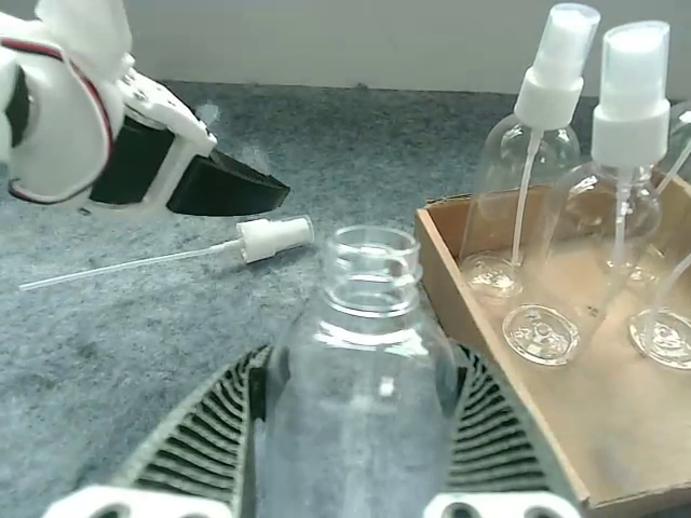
distance camera to the spot at x=572, y=154 - 20 centimetres.
the spot at x=355, y=212 depth estimate - 31 centimetres.
direct distance the spot at x=572, y=154–the spot at x=435, y=195 - 13 centimetres.
the spot at x=147, y=242 to the spot at x=218, y=295 dist - 7 centimetres.
estimated depth of the spot at x=147, y=242 - 29 centimetres.
front-most of the spot at x=435, y=195, the spot at x=566, y=103 - The spot at x=566, y=103.
